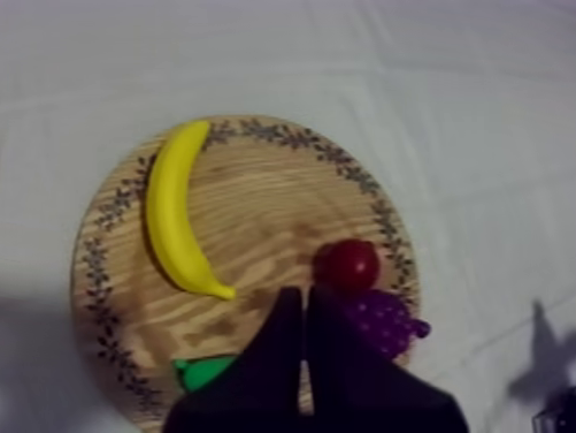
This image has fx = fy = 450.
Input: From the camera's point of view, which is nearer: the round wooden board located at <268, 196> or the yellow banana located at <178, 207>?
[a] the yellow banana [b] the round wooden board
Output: a
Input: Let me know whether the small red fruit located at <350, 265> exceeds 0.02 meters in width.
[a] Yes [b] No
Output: a
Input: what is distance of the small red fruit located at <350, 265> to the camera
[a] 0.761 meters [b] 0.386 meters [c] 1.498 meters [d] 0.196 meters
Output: b
